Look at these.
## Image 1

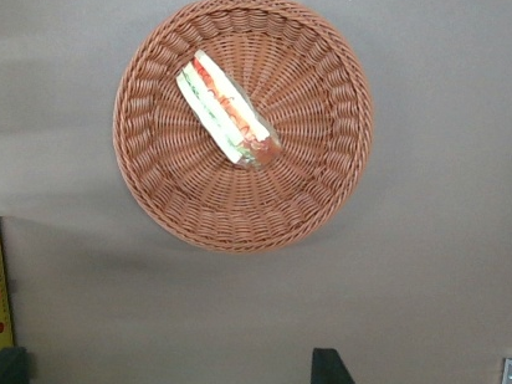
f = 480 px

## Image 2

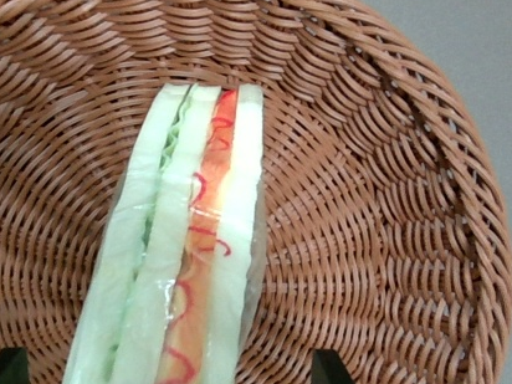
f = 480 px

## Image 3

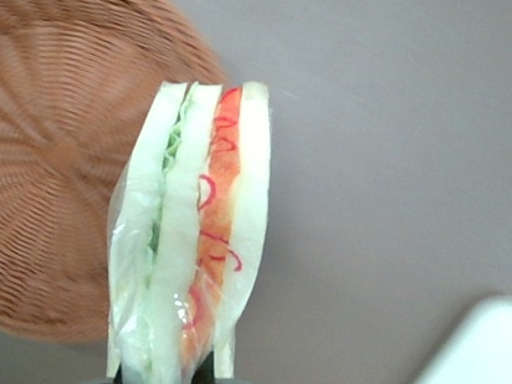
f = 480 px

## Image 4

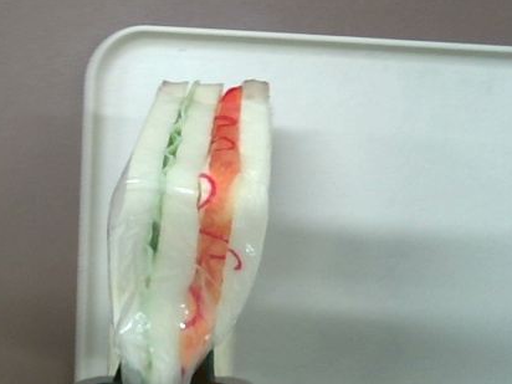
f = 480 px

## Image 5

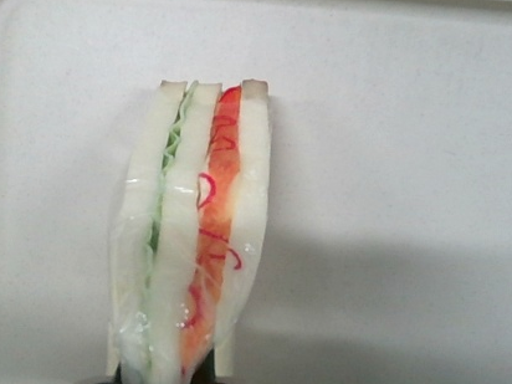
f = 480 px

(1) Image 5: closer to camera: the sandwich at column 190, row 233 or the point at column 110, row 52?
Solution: The sandwich at column 190, row 233.
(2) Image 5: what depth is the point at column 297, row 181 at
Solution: Roughly 22.5 centimeters.
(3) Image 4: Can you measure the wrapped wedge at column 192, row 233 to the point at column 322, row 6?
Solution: Roughly 19.7 centimeters.
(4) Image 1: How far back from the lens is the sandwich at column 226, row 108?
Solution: Roughly 50.0 centimeters.
